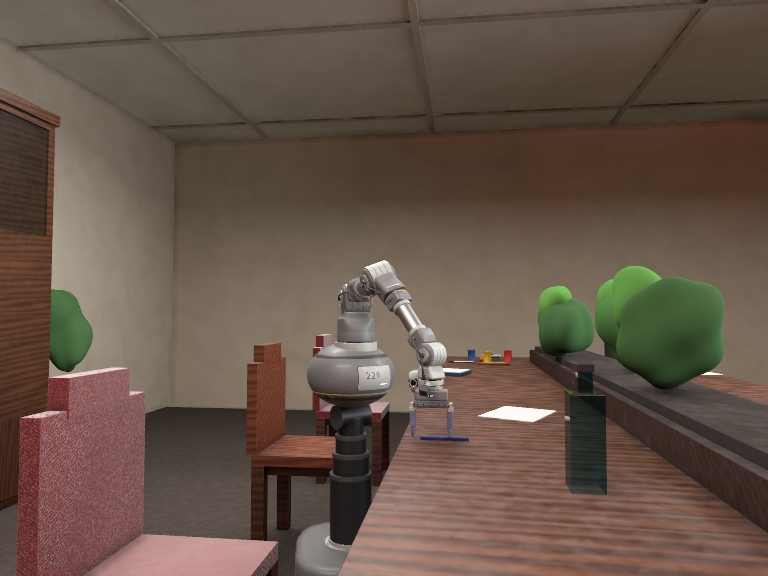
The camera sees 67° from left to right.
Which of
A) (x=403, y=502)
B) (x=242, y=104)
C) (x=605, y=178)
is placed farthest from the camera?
(x=605, y=178)

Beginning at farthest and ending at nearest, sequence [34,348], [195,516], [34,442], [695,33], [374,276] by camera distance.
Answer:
[695,33], [34,348], [195,516], [374,276], [34,442]

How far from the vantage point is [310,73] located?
16.805 ft

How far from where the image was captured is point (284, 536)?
2.942 meters

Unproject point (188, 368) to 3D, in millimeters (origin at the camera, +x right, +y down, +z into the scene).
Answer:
(-2385, 982, 7062)

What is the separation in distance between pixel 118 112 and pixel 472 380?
4919 millimetres

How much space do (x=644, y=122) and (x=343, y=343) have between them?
563.4 cm

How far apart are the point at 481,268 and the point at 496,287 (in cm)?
27.6

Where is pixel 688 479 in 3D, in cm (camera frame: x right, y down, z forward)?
(67.3, 42.3, 128.0)

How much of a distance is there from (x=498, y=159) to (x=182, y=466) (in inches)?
182.38

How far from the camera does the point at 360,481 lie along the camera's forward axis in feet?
7.072

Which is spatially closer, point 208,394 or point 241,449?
point 241,449

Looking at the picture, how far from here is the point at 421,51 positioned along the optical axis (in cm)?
464.3

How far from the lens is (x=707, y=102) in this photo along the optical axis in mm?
5794

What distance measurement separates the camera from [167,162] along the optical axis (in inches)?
276.35

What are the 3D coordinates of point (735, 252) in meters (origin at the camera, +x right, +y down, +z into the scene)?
(3.819, -0.386, 6.290)

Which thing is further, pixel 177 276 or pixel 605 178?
pixel 177 276

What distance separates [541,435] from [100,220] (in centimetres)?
526.3

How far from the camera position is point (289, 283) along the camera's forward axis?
6.938 metres

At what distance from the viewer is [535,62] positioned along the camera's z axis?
489.1 cm

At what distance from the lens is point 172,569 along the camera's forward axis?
148.2 cm

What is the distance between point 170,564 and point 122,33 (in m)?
4.167

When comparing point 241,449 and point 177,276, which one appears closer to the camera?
point 241,449
